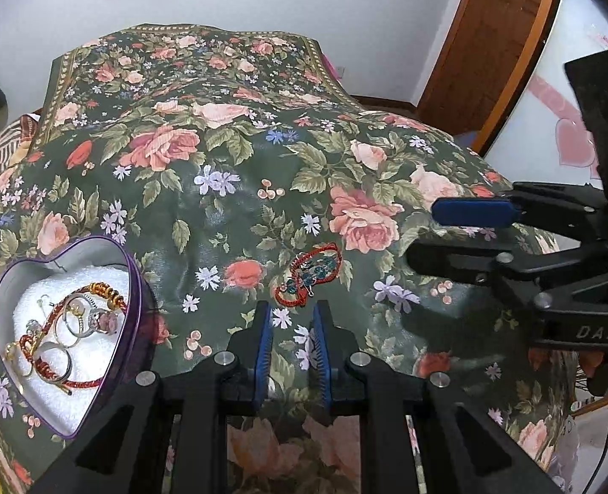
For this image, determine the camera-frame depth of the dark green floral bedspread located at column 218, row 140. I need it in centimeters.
17.7 centimeters

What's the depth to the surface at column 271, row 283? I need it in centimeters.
15.1 centimeters

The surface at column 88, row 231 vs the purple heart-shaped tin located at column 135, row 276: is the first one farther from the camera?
Yes

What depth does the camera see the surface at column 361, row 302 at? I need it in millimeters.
154 millimeters

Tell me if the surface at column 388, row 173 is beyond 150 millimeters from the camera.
Yes

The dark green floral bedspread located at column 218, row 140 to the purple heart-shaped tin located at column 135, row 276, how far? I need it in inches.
4.7 inches

